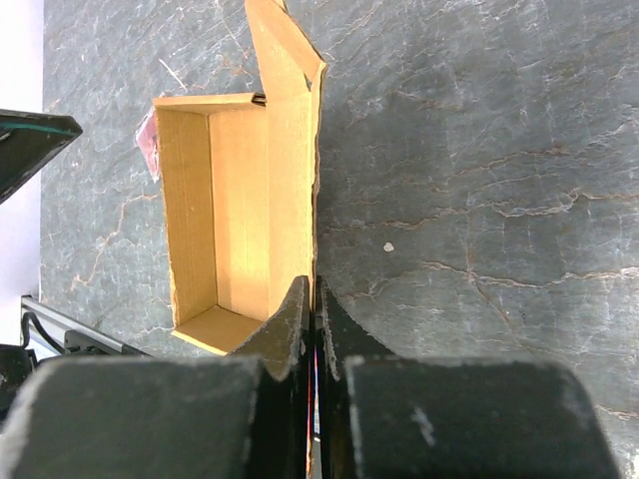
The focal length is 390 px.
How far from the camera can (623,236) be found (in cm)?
18.9

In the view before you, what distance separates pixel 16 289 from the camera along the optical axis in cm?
68.5

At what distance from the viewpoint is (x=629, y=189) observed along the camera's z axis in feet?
0.61

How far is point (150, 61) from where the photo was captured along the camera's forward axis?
1.434 ft

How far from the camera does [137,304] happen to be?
0.46 m

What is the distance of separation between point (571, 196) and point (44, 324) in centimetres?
74.3

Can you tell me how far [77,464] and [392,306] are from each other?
0.806 feet

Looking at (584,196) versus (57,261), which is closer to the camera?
(584,196)

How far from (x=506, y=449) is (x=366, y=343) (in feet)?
0.19

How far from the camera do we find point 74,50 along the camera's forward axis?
557 mm

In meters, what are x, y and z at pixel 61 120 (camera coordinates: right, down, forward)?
(-0.163, -0.076, 0.246)

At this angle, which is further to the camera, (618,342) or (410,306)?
(410,306)

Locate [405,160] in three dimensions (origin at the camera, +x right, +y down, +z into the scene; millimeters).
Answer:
(58, -53, 256)

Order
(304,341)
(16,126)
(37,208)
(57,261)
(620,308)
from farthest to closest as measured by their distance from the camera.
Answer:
(37,208) > (57,261) > (16,126) > (620,308) > (304,341)

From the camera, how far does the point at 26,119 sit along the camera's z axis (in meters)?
0.23

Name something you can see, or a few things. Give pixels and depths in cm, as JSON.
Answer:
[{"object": "box", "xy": [240, 220], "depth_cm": 29.4}]

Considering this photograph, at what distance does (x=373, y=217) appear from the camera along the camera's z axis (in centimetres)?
27.1

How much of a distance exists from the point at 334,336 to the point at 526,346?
172mm
